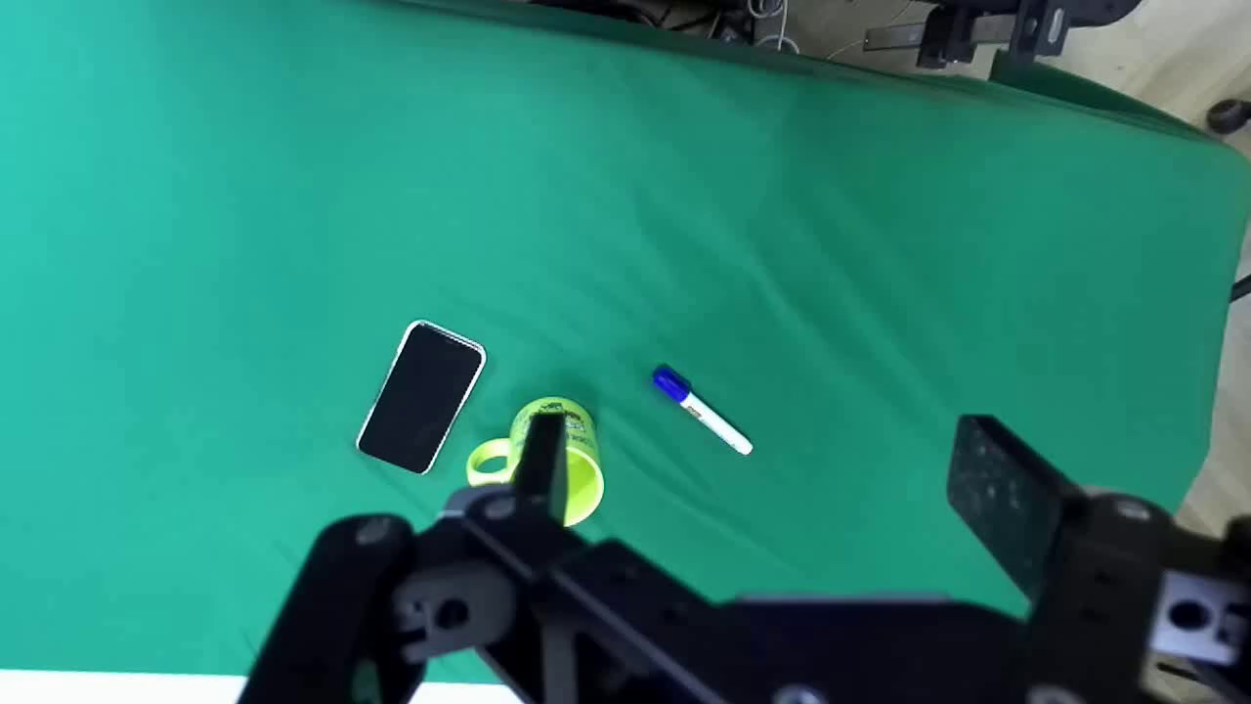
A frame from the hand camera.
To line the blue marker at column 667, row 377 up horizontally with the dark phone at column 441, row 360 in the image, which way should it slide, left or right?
left
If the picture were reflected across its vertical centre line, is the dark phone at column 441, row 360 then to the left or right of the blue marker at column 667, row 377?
right
